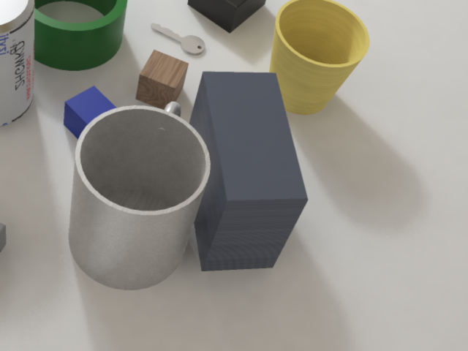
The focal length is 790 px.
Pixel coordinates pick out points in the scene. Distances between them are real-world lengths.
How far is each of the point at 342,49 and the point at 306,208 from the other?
0.151 meters

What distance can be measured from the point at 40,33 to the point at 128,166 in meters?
0.146

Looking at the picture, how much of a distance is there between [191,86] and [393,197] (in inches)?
7.79

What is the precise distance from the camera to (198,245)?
59.7 centimetres

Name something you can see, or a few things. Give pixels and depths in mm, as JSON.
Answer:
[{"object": "cup", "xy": [318, 42], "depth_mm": 707}, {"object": "key", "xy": [186, 42], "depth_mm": 717}]

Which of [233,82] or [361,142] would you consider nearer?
[233,82]

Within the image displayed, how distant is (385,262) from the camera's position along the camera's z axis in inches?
24.75

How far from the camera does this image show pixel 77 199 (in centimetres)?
51.7

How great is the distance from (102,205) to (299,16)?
0.286 m

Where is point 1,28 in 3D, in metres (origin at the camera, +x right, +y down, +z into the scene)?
(-0.159, -0.100, 0.541)

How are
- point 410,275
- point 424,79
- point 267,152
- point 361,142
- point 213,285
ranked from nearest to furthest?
point 267,152 → point 213,285 → point 410,275 → point 361,142 → point 424,79

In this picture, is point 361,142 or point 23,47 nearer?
point 23,47

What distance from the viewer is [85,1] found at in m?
0.719

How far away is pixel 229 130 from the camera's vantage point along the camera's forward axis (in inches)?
21.50

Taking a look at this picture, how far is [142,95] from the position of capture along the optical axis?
2.179 feet

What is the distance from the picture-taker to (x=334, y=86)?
667 millimetres

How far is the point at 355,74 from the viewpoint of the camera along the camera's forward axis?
2.440 ft

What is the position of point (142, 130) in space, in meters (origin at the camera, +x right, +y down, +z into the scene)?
(-0.064, -0.031, 0.553)
